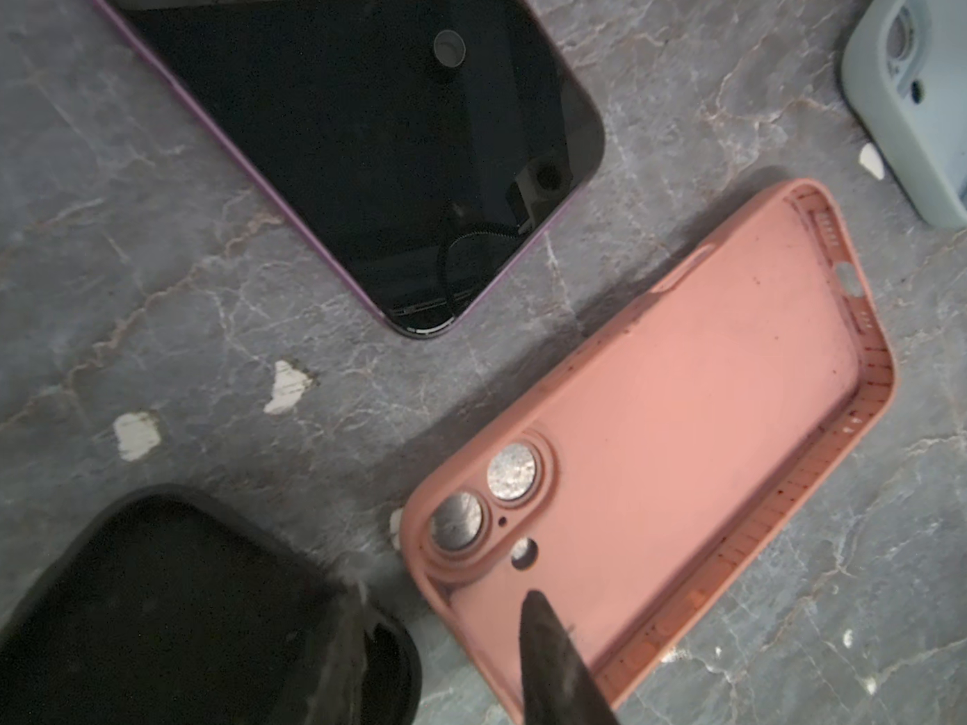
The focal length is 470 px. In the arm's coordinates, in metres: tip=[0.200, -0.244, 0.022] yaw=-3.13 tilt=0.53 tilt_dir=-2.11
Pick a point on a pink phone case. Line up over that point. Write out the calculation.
Pink phone case: at (699, 403)
Spot straight below the gripper: (423, 586)
Gap right in the image ≈ 0.080 m
Gap up in the image ≈ 0.034 m
Image right, in the arm's axes = (cos(yaw), sin(yaw)) = (cos(-3.13), sin(-3.13)) = (-1.000, -0.012)
Image up, in the arm's axes = (-sin(yaw), cos(yaw)) = (0.012, -1.000)
Move = gap right × image right + gap up × image up = 0.080 × (-1.000, -0.012) + 0.034 × (0.012, -1.000) = (-0.080, -0.035) m
New position = tip + move = (0.200, -0.244) + (-0.080, -0.035) = (0.120, -0.279) m
Distance to move = √((-0.080)² + (-0.035)²) = 0.087 m
Lined up before the move (within 0.02 m)? 0.087 ≥ 0.02, so no
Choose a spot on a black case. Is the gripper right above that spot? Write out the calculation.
Black case: at (156, 641)
Spot straight below the gripper: (423, 586)
Gap right in the image ≈ -0.054 m
Gap up in the image ≈ -0.003 m
Image right, in the arm's axes = (cos(yaw), sin(yaw)) = (cos(-3.13), sin(-3.13)) = (-1.000, -0.012)
Image up, in the arm's axes = (-sin(yaw), cos(yaw)) = (0.012, -1.000)
Move = gap right × image right + gap up × image up = -0.054 × (-1.000, -0.012) + (-0.003) × (0.012, -1.000) = (0.054, 0.004) m
New position = tip + move = (0.200, -0.244) + (0.054, 0.004) = (0.254, -0.240) m
Distance to move = √(0.054² + 0.004²) = 0.054 m
Lined up (within 0.02 m)? 0.054 ≥ 0.02, so no
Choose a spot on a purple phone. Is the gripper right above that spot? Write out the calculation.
Purple phone: at (373, 115)
Spot straight below the gripper: (423, 586)
Gap right in the image ≈ -0.011 m
Gap up in the image ≈ 0.096 m
Image right, in the arm's axes = (cos(yaw), sin(yaw)) = (cos(-3.13), sin(-3.13)) = (-1.000, -0.012)
Image up, in the arm's axes = (-sin(yaw), cos(yaw)) = (0.012, -1.000)
Move = gap right × image right + gap up × image up = -0.011 × (-1.000, -0.012) + 0.096 × (0.012, -1.000) = (0.012, -0.096) m
New position = tip + move = (0.200, -0.244) + (0.012, -0.096) = (0.212, -0.340) m
Distance to move = √(0.012² + (-0.096)²) = 0.097 m
Lined up (within 0.02 m)? 0.097 ≥ 0.02, so no
